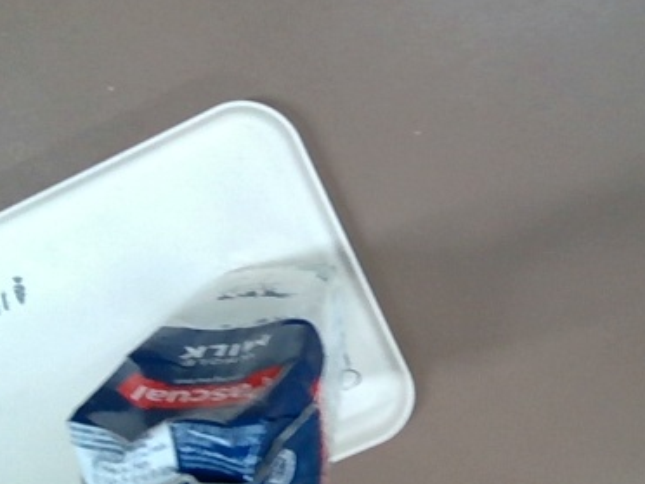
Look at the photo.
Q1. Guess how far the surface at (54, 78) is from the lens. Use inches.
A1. 14.9 in

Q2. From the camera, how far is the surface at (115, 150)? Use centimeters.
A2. 38.3 cm

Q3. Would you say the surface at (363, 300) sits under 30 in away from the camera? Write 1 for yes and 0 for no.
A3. 1

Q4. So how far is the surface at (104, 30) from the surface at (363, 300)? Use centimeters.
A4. 20.6 cm

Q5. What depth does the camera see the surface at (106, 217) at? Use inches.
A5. 15.0 in

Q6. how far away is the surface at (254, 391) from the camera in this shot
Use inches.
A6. 8.2 in

